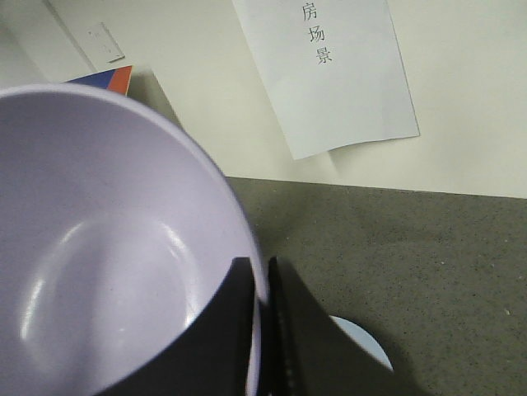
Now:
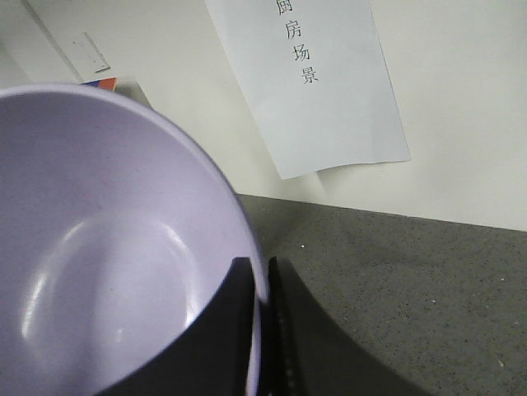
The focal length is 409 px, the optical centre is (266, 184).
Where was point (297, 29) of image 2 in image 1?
[313, 11]
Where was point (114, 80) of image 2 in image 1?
[131, 68]
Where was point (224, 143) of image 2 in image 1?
[236, 127]
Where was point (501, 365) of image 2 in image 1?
[508, 313]
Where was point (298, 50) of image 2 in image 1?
[313, 31]
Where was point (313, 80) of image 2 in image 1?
[327, 60]
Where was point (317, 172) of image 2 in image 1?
[329, 152]
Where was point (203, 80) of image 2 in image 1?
[218, 65]
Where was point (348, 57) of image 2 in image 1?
[361, 37]
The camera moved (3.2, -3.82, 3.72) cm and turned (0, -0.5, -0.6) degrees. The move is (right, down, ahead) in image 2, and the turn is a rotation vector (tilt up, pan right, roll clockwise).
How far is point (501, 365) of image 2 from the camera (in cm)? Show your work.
Same point in image 1: (508, 313)
Lens distortion: small
Corrected for the turn = (508, 313) rotated by (0, 0.5, 0.6) degrees = (511, 316)
Parallax in y = 316 − 365 = -49 px
Pixels from centre = 316 − 184 = 132 px
Depth = (focal length × move down − pixels from centre × move ahead) ÷ parallax = (409 × (-3.82) − 132 × 3.72) ÷ (-49) = (-1562.38 − 491.04) ÷ (-49) = -2053.42 ÷ (-49) = 41.9 cm
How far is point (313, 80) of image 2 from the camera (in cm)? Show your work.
Same point in image 1: (327, 60)
Lens distortion: small
Corrected for the turn = (327, 60) rotated by (0, 0.5, 0.6) degrees = (332, 60)
Parallax in y = 60 − 80 = -20 px
Pixels from centre = 60 − 184 = -124 px
Depth = (focal length × move down − pixels from centre × move ahead) ÷ parallax = (409 × (-3.82) − (-124) × 3.72) ÷ (-20) = (-1562.38 − (-461.28)) ÷ (-20) = -1101.1 ÷ (-20) = 55.1 cm
